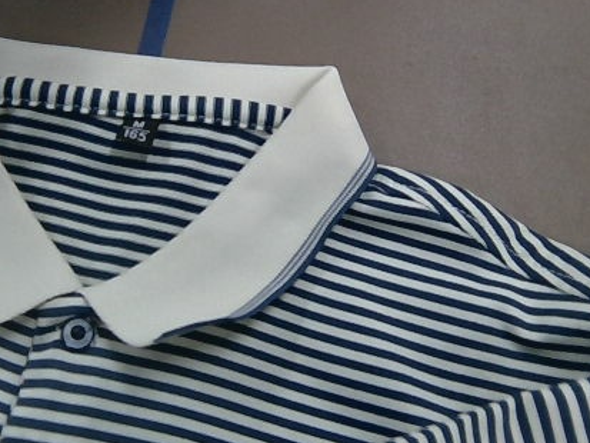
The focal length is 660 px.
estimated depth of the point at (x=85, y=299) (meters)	0.222
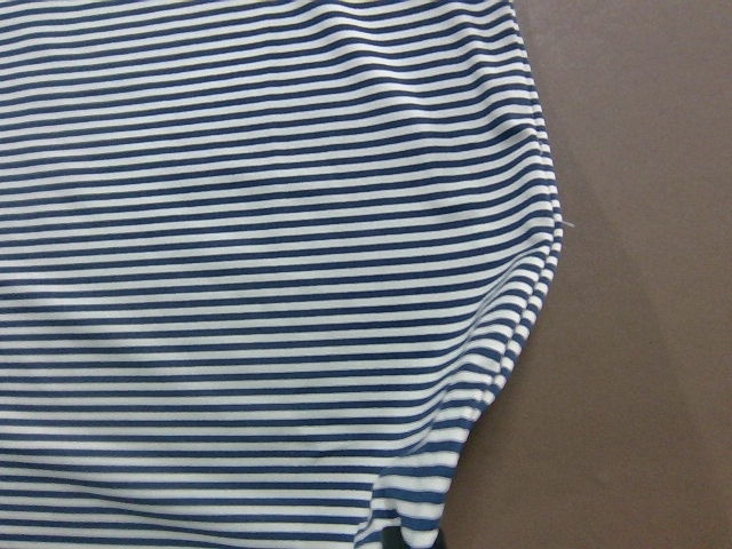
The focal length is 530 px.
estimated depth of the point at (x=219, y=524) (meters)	0.213
